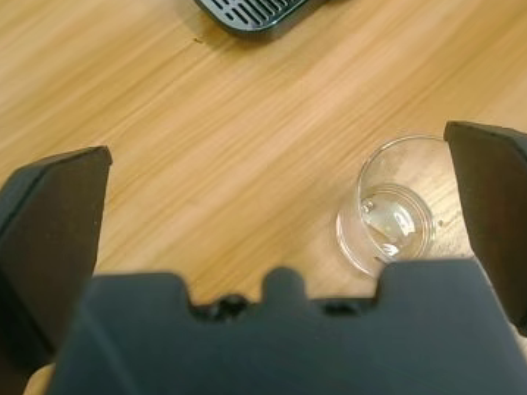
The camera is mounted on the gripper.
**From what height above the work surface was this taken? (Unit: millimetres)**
Approx. 294 millimeters

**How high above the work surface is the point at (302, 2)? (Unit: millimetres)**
Approx. 25 millimeters

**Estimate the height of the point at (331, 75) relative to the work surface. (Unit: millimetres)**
Approx. 0 millimeters

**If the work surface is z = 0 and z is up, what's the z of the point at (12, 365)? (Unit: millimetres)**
Approx. 205 millimeters

